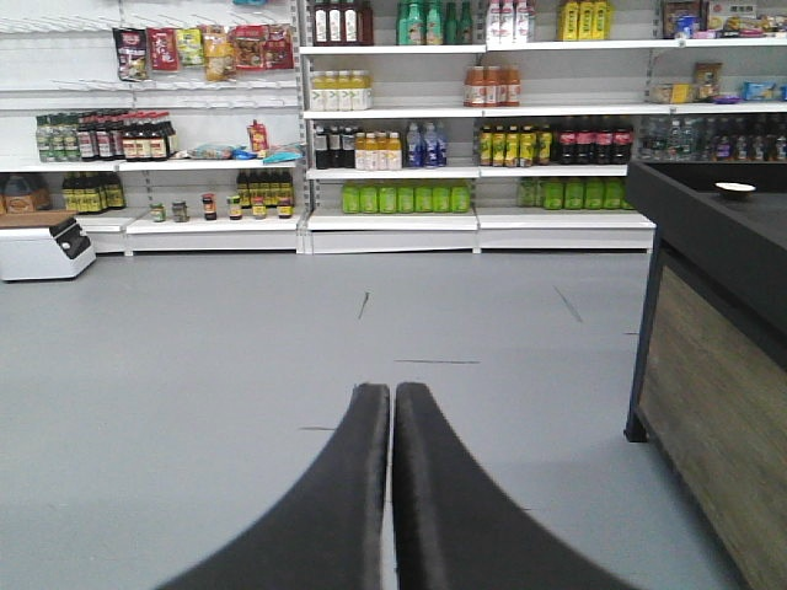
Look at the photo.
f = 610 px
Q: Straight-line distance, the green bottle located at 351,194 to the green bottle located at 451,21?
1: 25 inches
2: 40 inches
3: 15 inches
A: 2
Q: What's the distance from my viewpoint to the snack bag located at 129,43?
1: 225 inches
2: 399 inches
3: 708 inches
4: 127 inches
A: 4
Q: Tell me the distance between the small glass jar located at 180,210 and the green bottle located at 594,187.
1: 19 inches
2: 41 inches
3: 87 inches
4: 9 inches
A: 3
